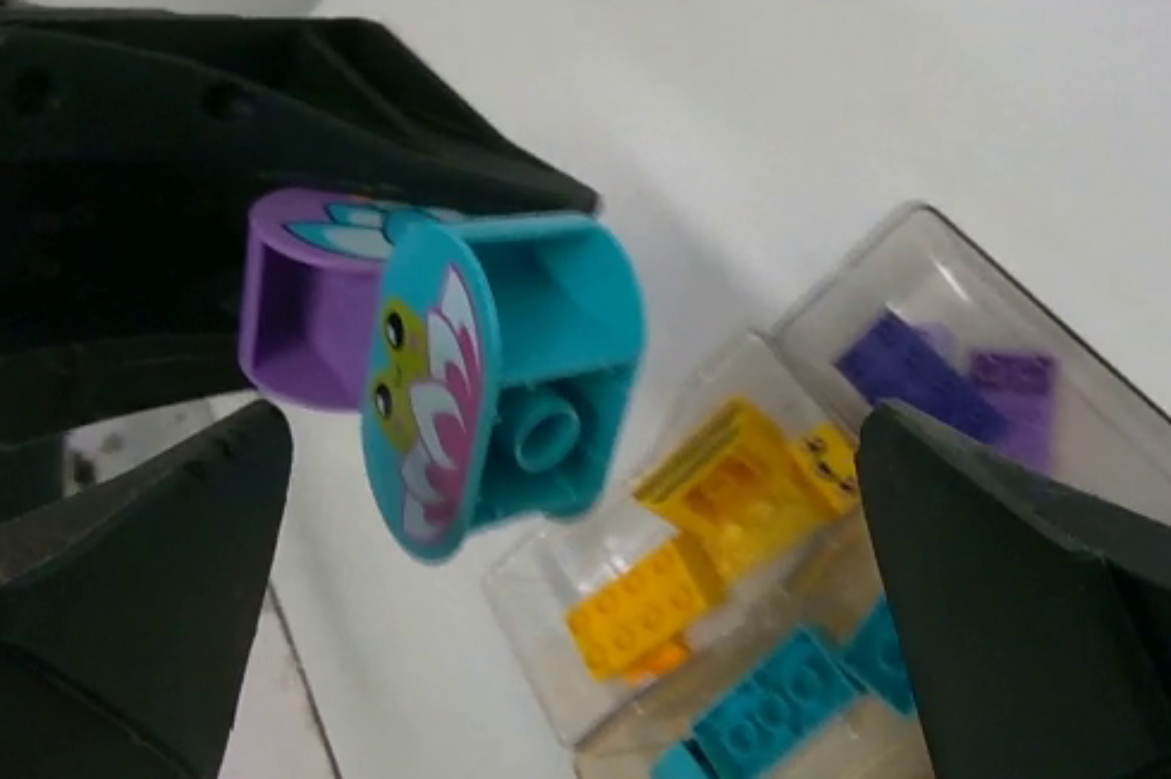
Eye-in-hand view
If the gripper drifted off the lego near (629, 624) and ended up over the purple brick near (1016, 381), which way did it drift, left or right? Right
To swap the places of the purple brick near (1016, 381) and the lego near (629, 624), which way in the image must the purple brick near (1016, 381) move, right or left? Left
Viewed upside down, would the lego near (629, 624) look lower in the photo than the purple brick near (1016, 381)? No
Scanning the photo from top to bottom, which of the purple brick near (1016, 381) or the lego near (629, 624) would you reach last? The lego
